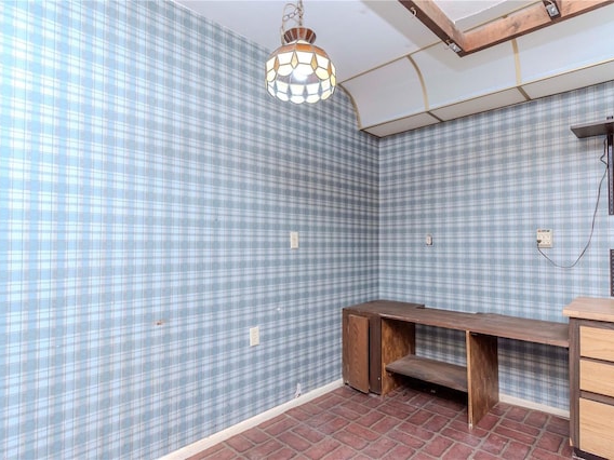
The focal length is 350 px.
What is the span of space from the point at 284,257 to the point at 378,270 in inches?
50.6

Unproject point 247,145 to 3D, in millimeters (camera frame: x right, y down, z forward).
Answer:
(-416, -592, 2448)

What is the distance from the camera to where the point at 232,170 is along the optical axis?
237cm

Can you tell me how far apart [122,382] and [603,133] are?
3331 millimetres

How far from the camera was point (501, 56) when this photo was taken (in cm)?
238

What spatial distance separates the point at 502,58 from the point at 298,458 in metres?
2.91

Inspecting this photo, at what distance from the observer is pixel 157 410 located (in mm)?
1985

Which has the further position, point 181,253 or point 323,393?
point 323,393

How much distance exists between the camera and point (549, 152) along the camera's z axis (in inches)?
101

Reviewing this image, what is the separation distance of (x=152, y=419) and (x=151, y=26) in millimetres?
2208

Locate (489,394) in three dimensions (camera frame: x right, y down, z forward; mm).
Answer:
(1369, 1237, 2583)

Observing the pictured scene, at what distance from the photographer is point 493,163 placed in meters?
2.83

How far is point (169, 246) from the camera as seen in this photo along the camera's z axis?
205 centimetres

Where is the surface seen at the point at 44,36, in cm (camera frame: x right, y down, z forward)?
(-122, -90, 166)

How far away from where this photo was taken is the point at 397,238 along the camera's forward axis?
344cm

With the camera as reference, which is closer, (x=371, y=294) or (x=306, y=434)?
(x=306, y=434)

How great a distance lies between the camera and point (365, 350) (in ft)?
9.46

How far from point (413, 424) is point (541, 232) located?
5.53 ft

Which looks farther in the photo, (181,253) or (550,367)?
(550,367)

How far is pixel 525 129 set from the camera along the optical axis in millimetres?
2665

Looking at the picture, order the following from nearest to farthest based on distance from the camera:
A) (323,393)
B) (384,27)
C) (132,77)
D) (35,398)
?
(35,398)
(132,77)
(384,27)
(323,393)

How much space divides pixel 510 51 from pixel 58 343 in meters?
3.16

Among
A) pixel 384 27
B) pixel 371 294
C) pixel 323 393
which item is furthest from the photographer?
pixel 371 294
